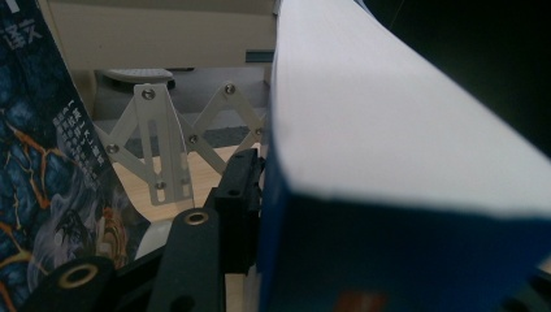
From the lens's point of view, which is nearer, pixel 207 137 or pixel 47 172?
pixel 47 172

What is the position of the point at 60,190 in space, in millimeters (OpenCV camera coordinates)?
(-132, 22, 171)

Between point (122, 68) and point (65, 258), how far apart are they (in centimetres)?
133.4

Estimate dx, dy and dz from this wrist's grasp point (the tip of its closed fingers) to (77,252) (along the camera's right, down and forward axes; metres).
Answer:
(-0.138, 0.056, 0.067)

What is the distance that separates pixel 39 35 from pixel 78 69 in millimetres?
1302

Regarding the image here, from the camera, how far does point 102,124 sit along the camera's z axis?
1.479 m

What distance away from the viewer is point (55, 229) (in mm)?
161

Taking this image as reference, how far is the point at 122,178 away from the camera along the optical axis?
34.5 centimetres

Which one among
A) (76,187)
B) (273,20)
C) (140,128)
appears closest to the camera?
(76,187)

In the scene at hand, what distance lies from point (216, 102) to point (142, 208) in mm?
154

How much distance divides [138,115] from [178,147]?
43mm

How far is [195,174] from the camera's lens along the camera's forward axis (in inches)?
14.58

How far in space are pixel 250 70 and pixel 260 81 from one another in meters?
0.213

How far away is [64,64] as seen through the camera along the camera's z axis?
18.6 cm

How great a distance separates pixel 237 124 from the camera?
1672mm

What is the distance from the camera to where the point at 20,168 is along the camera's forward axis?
0.464ft

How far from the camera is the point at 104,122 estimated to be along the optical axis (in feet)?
4.904

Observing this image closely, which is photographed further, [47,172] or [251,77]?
[251,77]

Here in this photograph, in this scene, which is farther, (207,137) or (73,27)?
(207,137)

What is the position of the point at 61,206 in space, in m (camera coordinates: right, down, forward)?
(-0.130, 0.031, 0.170)

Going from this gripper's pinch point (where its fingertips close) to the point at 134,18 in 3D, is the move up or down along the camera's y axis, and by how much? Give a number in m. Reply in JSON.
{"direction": "up", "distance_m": 0.583}

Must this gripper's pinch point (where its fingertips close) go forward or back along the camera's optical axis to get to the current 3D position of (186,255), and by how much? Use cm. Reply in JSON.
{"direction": "back", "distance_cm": 5.0}

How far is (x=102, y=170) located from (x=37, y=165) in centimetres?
7.1

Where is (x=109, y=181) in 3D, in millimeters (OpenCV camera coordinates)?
(-139, 22, 235)

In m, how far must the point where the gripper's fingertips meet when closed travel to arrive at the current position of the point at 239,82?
2.123

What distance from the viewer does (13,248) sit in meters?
0.130

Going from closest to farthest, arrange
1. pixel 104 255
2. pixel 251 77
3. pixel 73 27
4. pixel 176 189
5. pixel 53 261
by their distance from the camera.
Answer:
pixel 53 261
pixel 104 255
pixel 176 189
pixel 73 27
pixel 251 77
